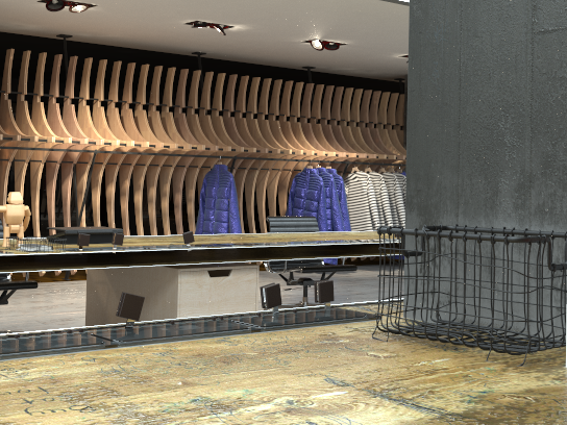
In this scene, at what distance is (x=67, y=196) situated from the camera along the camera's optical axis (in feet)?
34.4

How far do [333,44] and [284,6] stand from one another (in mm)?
2219

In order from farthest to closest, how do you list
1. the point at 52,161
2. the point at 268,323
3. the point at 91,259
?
the point at 52,161
the point at 91,259
the point at 268,323

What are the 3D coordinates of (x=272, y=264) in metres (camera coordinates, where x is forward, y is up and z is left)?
(7.47, -0.41, 0.09)

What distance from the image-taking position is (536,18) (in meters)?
2.34

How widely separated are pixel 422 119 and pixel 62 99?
15.4m

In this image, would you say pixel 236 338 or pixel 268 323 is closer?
pixel 236 338

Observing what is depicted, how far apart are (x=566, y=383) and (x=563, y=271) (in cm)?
35

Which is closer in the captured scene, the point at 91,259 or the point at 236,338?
the point at 236,338

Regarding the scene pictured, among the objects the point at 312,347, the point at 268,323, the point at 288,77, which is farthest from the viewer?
the point at 288,77

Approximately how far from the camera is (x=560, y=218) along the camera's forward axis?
2291mm

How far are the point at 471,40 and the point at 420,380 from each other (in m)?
1.07

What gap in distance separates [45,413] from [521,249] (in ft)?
4.36

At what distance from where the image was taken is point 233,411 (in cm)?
157

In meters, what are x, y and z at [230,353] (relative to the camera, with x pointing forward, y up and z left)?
(2.10, -0.32, 0.12)

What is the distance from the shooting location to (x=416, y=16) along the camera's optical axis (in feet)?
8.76

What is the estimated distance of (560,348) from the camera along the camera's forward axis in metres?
2.24

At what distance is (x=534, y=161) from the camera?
2349 mm

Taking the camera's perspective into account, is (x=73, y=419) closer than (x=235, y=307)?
Yes

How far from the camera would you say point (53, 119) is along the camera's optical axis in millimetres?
10348

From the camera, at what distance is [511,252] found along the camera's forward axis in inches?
93.4

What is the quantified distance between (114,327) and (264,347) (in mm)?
465

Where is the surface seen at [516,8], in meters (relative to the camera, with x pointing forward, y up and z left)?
(2.39, 0.54, -0.61)
